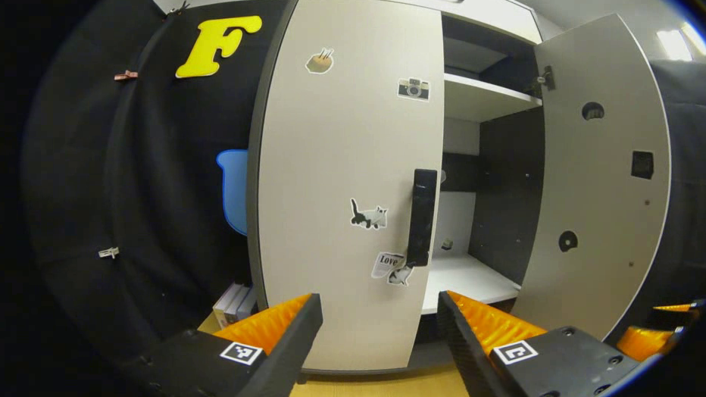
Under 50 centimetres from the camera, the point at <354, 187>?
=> yes
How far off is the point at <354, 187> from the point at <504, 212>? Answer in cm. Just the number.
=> 39.1
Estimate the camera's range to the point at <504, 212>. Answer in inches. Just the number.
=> 18.8
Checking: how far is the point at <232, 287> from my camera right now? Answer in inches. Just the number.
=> 21.9
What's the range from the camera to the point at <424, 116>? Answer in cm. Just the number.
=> 29.5
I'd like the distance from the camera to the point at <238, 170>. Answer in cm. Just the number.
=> 66.6
